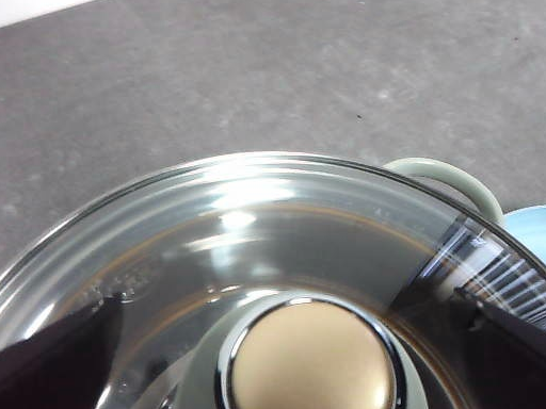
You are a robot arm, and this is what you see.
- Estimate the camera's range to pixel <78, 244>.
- roughly 20.4 centimeters
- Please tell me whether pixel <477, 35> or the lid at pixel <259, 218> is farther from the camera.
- pixel <477, 35>
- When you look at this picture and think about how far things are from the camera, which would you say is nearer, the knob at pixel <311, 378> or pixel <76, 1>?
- the knob at pixel <311, 378>
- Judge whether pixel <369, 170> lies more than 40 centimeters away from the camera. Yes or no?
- no
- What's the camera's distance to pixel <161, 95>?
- roughly 45.8 centimeters
